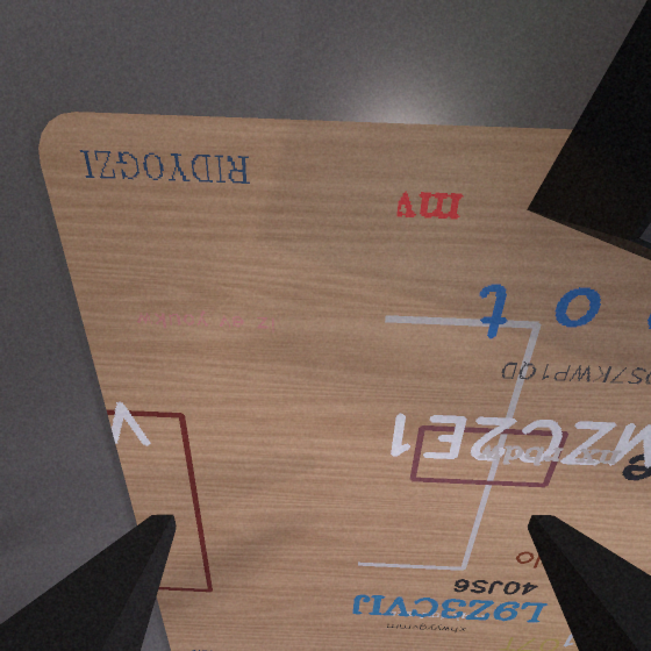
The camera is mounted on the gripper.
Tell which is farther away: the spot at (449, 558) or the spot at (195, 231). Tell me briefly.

The spot at (449, 558) is further.

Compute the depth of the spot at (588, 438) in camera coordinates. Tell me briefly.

Roughly 125mm.

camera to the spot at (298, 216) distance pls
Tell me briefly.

The spot at (298, 216) sits about 96mm away.

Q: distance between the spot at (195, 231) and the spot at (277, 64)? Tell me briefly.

Just about 44mm.

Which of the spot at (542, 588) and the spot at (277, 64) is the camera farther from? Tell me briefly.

Probably the spot at (542, 588).

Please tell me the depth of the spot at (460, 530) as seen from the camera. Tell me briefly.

The spot at (460, 530) sits about 145mm away.

